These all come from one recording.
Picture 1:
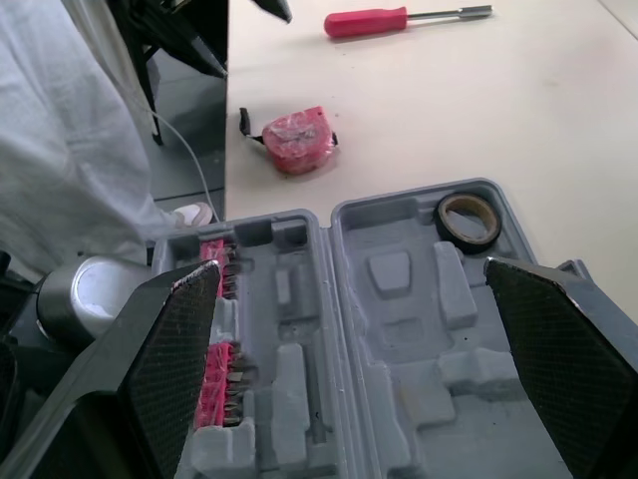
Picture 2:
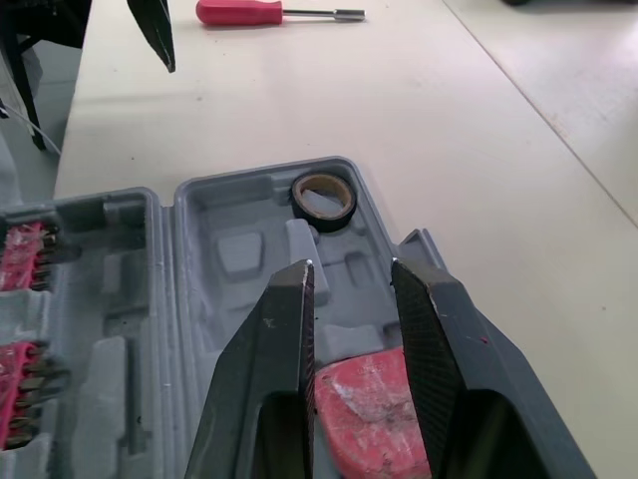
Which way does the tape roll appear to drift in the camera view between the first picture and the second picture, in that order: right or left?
Left
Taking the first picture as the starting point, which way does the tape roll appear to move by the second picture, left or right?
Left
